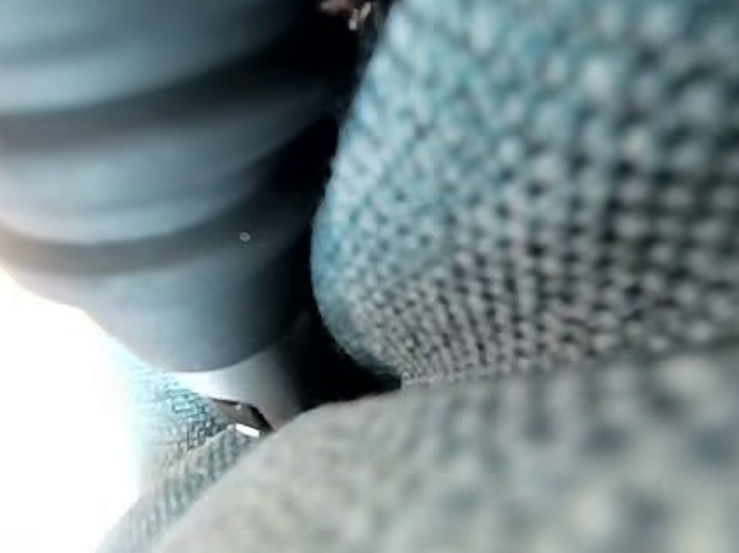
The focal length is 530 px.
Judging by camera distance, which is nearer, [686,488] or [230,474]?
[686,488]

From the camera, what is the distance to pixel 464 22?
0.04 metres

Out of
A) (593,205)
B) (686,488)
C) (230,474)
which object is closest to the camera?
(686,488)

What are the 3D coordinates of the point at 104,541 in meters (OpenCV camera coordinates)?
(-0.036, 0.037, 0.081)

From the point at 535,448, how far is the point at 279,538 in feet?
0.08

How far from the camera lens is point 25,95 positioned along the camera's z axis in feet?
0.17

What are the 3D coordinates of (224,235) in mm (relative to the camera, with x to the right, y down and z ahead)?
(-17, -5, 68)

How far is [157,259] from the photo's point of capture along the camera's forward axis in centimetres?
6.3

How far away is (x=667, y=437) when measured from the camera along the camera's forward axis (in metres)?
0.03

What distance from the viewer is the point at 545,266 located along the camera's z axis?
5.2 cm

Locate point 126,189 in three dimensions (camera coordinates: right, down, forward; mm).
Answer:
(-25, -9, 57)

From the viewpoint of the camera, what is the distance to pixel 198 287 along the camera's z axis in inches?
2.71

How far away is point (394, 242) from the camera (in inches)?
2.27

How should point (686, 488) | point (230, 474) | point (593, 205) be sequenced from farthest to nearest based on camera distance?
point (230, 474) > point (593, 205) > point (686, 488)

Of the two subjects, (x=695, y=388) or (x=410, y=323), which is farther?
(x=410, y=323)

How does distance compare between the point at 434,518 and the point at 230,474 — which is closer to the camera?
the point at 434,518

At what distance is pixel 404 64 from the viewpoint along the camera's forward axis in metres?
0.05

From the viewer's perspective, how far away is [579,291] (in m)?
0.05

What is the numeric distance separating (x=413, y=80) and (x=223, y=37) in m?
0.02

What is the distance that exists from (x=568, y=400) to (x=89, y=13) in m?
0.05

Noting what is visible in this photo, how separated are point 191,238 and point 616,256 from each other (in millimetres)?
48

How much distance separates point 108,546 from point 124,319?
34 mm

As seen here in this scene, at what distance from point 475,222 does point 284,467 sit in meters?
0.03
